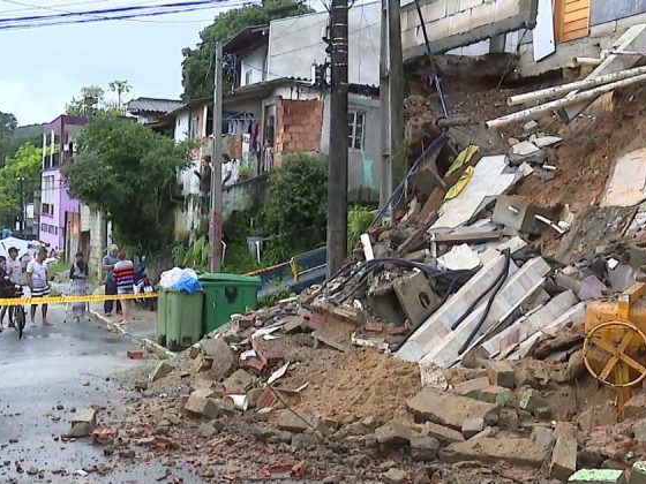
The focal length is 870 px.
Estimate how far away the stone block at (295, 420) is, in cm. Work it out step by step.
Opposite edges: (276, 417), (309, 427)
Real span ≈ 33.0 cm
Apparent span = sqrt((309 - 276)^2 + (427 - 417)^2) = 34 px
Depth = focal length * real span / apparent span = 870 * 33.0 / 34 = 844.4 cm
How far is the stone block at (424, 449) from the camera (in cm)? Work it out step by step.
Opposite edges: (409, 448), (440, 448)
Real span ≈ 25.8 cm
Apparent span = 440 - 409 = 31 px
Depth = focal length * real span / apparent span = 870 * 25.8 / 31 = 724.1 cm
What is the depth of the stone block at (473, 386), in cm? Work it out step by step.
Opposite edges: (453, 391), (489, 381)
Real span ≈ 34.5 cm
Apparent span = sqrt((489 - 453)^2 + (391 - 381)^2) = 37 px
Depth = focal length * real span / apparent span = 870 * 34.5 / 37 = 811.2 cm
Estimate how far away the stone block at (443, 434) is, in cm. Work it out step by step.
Opposite edges: (422, 425), (464, 440)
Real span ≈ 38.1 cm
Apparent span = sqrt((464 - 422)^2 + (440 - 425)^2) = 45 px
Depth = focal length * real span / apparent span = 870 * 38.1 / 45 = 736.6 cm
